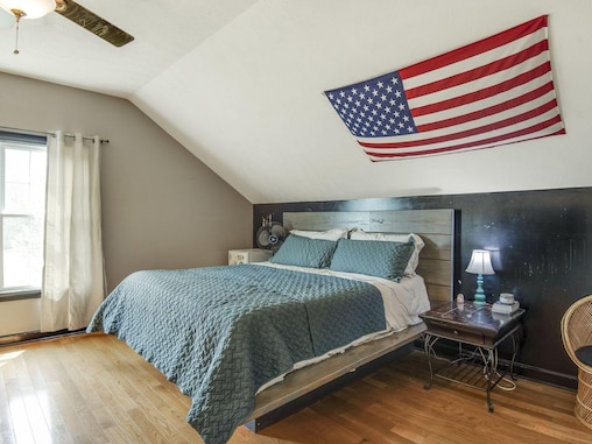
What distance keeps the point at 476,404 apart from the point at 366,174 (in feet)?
6.78

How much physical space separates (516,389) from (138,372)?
9.15 ft

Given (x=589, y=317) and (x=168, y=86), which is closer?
(x=589, y=317)

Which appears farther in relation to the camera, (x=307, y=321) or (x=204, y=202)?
(x=204, y=202)

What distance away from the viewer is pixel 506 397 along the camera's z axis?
2250 mm

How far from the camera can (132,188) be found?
4216 millimetres

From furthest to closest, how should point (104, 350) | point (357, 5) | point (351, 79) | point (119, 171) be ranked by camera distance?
point (119, 171) > point (104, 350) > point (351, 79) > point (357, 5)

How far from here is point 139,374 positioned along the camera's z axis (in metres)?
2.78

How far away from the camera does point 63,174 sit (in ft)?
12.1

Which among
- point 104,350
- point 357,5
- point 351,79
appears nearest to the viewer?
point 357,5

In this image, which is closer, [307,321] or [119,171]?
[307,321]

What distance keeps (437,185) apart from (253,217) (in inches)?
115

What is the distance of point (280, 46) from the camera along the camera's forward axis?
8.09 ft

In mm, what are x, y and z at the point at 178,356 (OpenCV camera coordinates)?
(-658, 764, 2077)

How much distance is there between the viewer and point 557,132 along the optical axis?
6.69ft

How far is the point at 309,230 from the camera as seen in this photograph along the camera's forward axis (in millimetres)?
4285

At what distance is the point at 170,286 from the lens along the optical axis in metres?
2.61

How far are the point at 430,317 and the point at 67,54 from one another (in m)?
3.50

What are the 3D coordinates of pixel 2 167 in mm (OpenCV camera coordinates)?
(-2705, -505, 3571)

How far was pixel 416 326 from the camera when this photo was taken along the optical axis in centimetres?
284

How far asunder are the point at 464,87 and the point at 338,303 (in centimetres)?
155

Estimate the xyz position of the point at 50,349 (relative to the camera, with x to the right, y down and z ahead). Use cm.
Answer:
(-219, 115, 339)

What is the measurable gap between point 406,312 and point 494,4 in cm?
211
